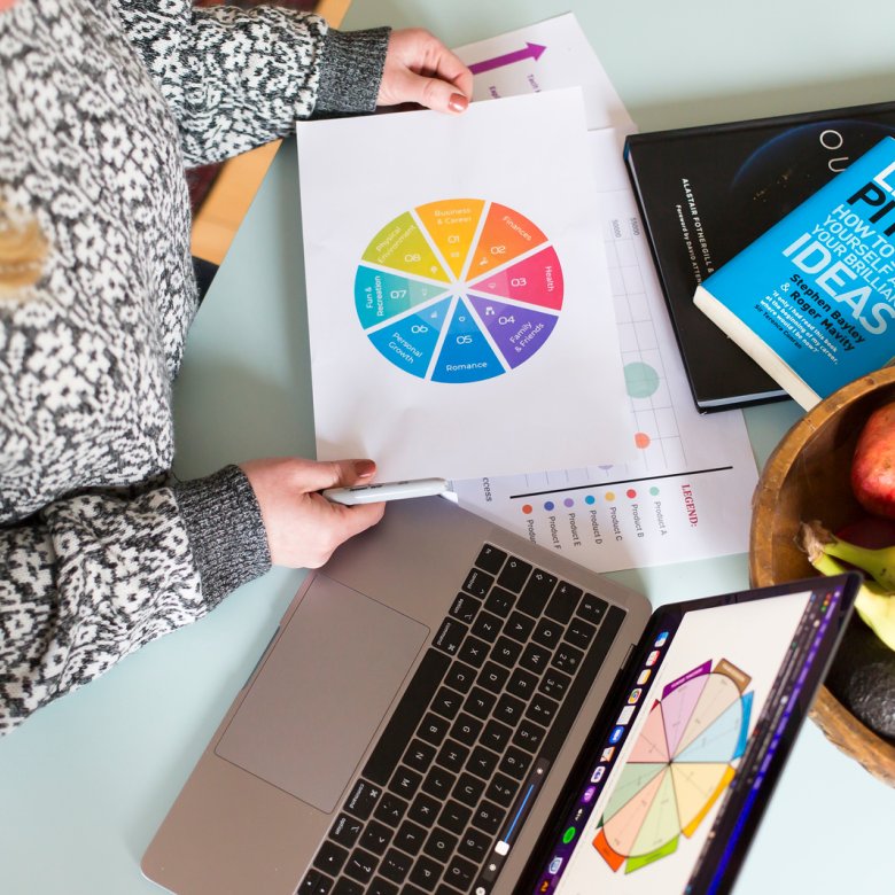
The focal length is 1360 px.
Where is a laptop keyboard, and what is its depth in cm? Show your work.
Pixel: (469, 737)
Edge pixels: (373, 892), (566, 582)
Size in the image = √((566 − 373)² + (892 − 582)²) = 365 px
True size ≈ 18.4 cm
Depth = focal length × true size / size in the image = 1360 × 18.4 / 365 = 68.6 cm
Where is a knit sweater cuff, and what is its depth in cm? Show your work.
Pixel: (224, 531)
Edge pixels: (213, 474), (233, 590)
Size in the image = √((233 − 213)² + (590 − 474)²) = 118 px
True size ≈ 6.1 cm
Depth = focal length × true size / size in the image = 1360 × 6.1 / 118 = 70.3 cm
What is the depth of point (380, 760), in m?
0.681
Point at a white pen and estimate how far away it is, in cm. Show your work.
Pixel: (387, 491)
Edge pixels: (324, 496), (450, 485)
Size in the image = √((450 − 324)² + (496 − 485)²) = 126 px
True size ≈ 6.6 cm
Depth = focal length × true size / size in the image = 1360 × 6.6 / 126 = 71.2 cm
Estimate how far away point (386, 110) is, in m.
0.807
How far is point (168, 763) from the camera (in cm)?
69.4
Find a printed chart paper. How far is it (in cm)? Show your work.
Pixel: (666, 420)
Edge pixels: (565, 16), (656, 562)
Size in the image = √((656 − 565)² + (562 − 16)²) = 554 px
True size ≈ 30.1 cm
Depth = focal length × true size / size in the image = 1360 × 30.1 / 554 = 73.9 cm
